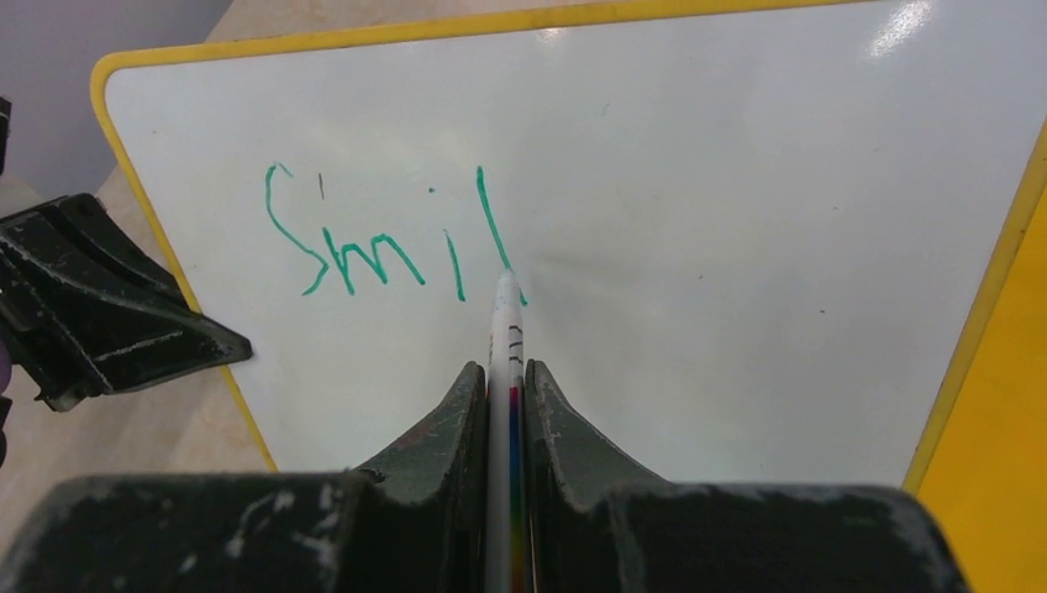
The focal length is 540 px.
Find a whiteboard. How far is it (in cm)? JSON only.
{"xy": [751, 166], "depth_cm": 17.8}
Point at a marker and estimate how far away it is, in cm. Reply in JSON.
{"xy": [506, 352], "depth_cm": 15.2}
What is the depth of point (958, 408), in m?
0.276
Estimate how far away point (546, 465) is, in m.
0.077
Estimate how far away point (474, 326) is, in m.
0.247
